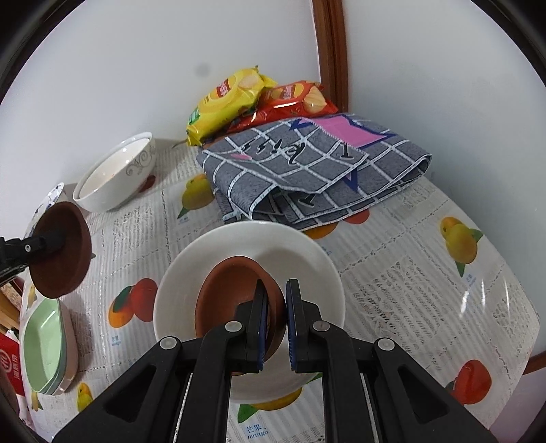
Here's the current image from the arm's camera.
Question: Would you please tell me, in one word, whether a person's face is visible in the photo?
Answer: No

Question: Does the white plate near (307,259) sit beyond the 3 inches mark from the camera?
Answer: Yes.

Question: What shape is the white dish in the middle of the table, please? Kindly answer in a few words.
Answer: Round

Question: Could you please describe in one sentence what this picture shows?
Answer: A black gripper with brown rounded cup-like pieces reaches over a white dish on a fruit-patterned tablecloth, with a folded patterned cloth, yellow and red packets, a white bowl and some green dishware nearby.

